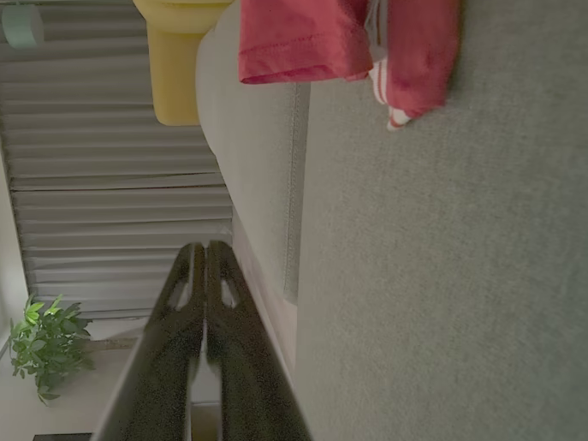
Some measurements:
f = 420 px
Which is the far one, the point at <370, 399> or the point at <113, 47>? point at <113, 47>
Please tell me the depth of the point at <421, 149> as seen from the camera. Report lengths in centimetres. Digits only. 21
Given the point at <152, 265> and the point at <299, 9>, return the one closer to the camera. point at <299, 9>
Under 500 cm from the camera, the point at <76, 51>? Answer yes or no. yes
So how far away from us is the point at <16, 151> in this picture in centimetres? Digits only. 326
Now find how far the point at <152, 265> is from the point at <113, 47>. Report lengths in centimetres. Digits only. 199
